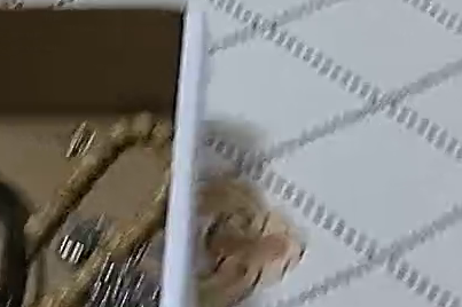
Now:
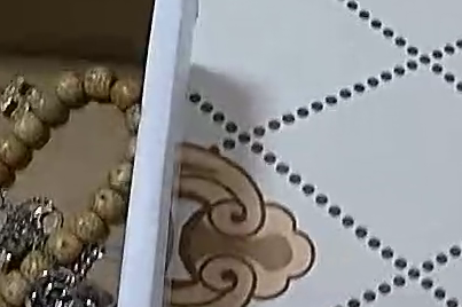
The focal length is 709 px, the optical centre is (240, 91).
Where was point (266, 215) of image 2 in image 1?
[267, 222]
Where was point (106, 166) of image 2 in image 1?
[147, 190]
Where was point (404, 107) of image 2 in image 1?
[371, 139]
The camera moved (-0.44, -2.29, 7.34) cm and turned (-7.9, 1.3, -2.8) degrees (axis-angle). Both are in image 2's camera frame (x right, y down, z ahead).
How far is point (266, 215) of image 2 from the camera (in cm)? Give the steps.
Match in image 1: (267, 222)
Lens distortion: small
Without the rotation = (267, 222) rotated by (7.9, -1.3, 2.8) degrees = (247, 124)
Parallax in y = 124 - 215 = -91 px
Pixels from centre = 124 - 91 = 33 px
Depth = (focal length · move down - pixels from centre · move ahead) / parallax = (709 · (-2.29) - 33 · 7.34) / (-91) = (-1623.61 - 242.22) / (-91) = -1865.83 / (-91) = 20.5 cm
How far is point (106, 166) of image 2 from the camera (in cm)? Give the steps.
Match in image 1: (147, 190)
Lens distortion: small
Without the rotation = (147, 190) rotated by (7.9, -1.3, 2.8) degrees = (129, 87)
Parallax in y = 87 - 166 = -79 px
Pixels from centre = 87 - 91 = -4 px
Depth = (focal length · move down - pixels from centre · move ahead) / parallax = (709 · (-2.29) - (-4) · 7.34) / (-79) = (-1623.61 - (-29.36)) / (-79) = -1594.25 / (-79) = 20.2 cm
